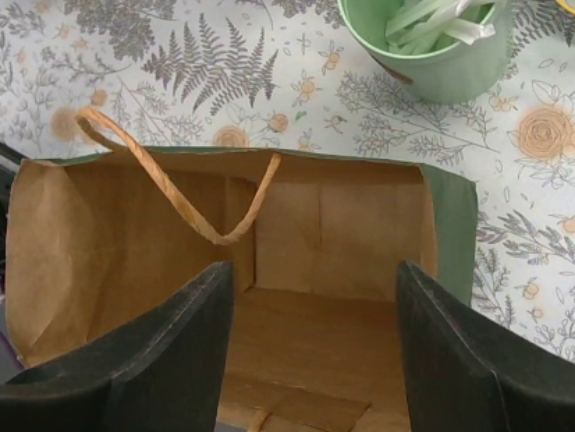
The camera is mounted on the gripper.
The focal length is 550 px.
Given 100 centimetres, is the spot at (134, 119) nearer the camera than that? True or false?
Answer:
true
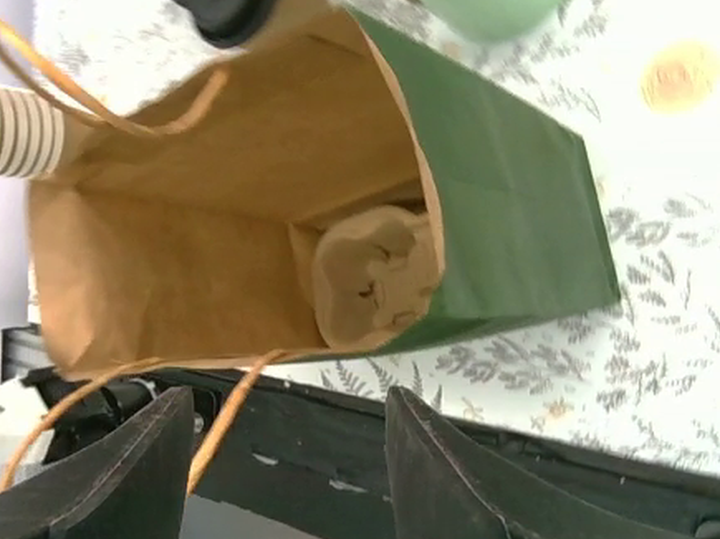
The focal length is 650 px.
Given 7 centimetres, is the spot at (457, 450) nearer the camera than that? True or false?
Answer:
false
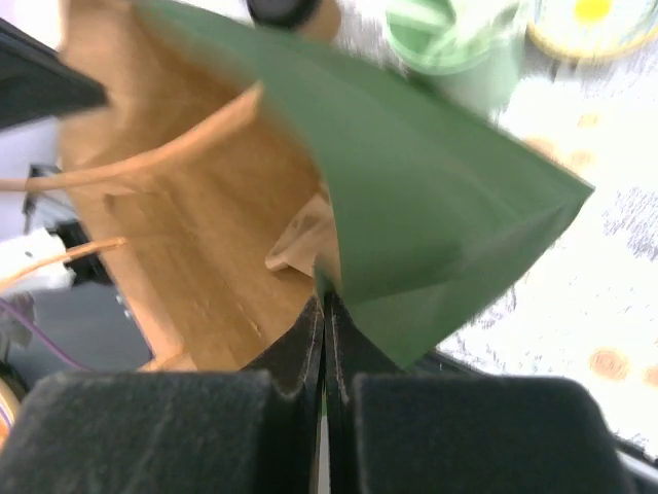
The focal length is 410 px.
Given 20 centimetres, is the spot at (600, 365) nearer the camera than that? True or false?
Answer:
false
